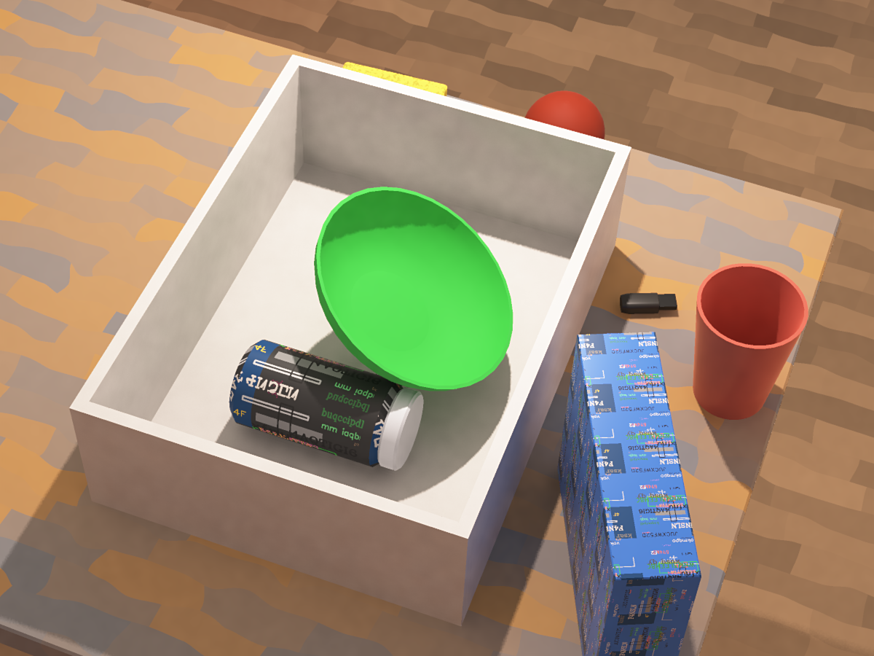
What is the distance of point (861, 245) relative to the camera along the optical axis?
2.50 m

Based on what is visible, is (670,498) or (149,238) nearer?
(670,498)

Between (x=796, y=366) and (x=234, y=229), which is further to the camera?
(x=796, y=366)

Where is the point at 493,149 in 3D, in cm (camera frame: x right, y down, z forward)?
(4.8, -15.0, 141.4)

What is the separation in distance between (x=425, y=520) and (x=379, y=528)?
0.04 m

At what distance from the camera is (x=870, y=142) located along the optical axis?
2.64 metres

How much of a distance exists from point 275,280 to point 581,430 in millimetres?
360

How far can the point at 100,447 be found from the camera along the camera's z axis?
3.991 ft

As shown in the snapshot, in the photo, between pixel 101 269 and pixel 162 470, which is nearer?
pixel 162 470

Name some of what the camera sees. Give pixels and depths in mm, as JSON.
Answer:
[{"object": "bowl", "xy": [412, 290], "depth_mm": 1358}, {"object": "cup", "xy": [747, 319], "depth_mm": 1346}]

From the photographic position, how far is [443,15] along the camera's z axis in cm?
280.3

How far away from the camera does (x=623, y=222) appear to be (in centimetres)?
148.1

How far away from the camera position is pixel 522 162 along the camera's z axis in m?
1.41

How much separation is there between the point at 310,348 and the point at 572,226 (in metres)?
0.25

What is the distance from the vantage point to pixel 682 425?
4.410 ft

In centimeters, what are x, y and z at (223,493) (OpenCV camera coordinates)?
(-15.3, 11.8, 120.3)

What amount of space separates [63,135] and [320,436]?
444mm

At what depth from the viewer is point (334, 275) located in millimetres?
1316
